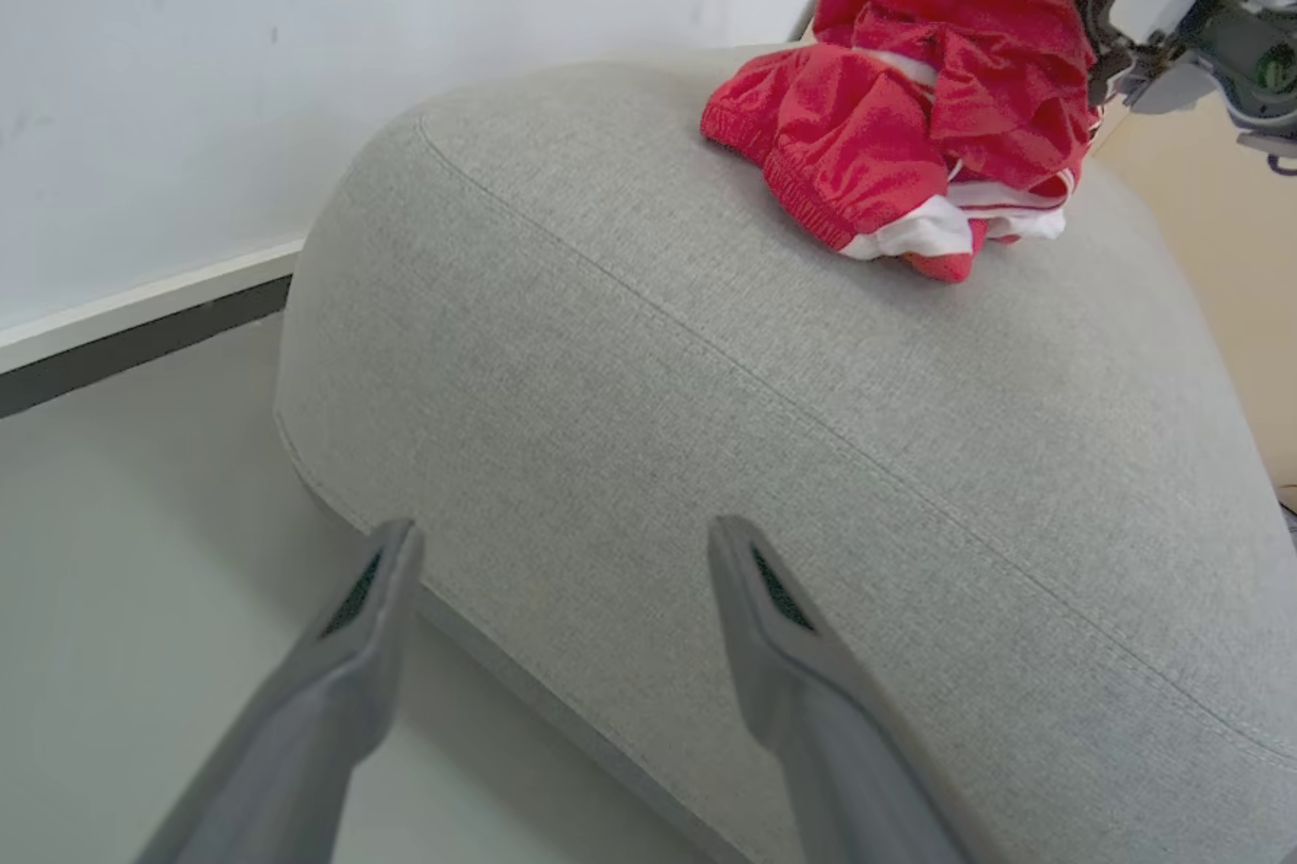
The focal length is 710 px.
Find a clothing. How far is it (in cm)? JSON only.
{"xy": [912, 127], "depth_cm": 30.9}
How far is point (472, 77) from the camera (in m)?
0.705
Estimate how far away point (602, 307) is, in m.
0.305
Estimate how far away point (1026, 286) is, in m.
0.372
